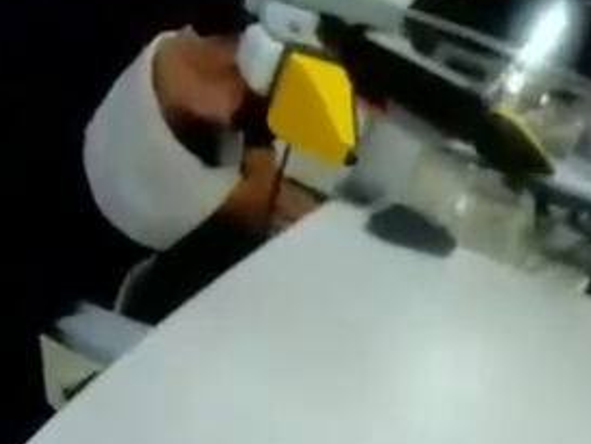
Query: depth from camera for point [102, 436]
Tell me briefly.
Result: The estimated depth of point [102, 436] from the camera is 16.3 cm.
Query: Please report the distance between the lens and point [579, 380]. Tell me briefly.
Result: The z-distance from the camera to point [579, 380] is 27.9 cm.
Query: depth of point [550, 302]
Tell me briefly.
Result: The estimated depth of point [550, 302] from the camera is 42.7 cm.
